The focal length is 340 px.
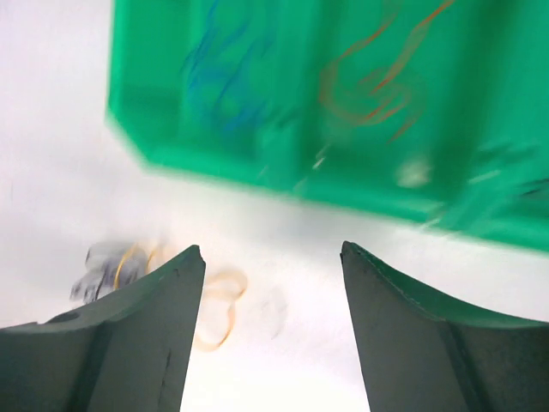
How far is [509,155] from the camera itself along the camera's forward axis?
0.17m

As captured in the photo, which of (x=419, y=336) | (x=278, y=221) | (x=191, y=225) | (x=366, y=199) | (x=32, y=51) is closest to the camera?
(x=419, y=336)

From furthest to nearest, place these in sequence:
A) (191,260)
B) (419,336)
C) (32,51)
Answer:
(32,51)
(191,260)
(419,336)

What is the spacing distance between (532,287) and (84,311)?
284 mm

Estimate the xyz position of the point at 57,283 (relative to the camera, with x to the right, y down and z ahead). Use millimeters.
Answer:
(-237, 79, 361)

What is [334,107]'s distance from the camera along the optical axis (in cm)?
25.3

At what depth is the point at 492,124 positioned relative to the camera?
0.17 metres

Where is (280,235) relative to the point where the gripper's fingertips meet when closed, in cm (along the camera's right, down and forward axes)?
(0.6, 0.4, 13.6)

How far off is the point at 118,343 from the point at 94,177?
11.98 inches

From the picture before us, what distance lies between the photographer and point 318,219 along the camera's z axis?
275 mm

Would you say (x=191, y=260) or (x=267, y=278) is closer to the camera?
(x=191, y=260)

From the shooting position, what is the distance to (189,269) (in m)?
0.12

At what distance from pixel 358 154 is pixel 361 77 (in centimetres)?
5.6

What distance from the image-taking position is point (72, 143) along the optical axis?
1.084 feet

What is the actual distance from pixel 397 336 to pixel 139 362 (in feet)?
0.21

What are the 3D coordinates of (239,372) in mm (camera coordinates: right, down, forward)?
(-34, 153, 315)

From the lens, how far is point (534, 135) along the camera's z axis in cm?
16.1

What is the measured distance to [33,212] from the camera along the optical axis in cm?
35.6

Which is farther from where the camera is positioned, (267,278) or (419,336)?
(267,278)

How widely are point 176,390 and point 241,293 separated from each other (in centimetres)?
19.8

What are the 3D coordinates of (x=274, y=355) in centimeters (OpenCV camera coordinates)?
(-0.1, 13.2, 30.3)

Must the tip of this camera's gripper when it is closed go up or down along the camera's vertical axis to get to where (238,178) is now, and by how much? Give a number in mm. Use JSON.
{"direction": "up", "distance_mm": 42}

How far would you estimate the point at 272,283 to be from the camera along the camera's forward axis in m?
0.29

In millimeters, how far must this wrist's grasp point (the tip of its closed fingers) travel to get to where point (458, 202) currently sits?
120

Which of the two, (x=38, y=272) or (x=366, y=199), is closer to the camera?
(x=366, y=199)

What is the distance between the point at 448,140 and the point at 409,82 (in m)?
0.05

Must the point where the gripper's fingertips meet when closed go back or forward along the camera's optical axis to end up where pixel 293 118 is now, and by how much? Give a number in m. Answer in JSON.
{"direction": "forward", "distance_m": 0.042}
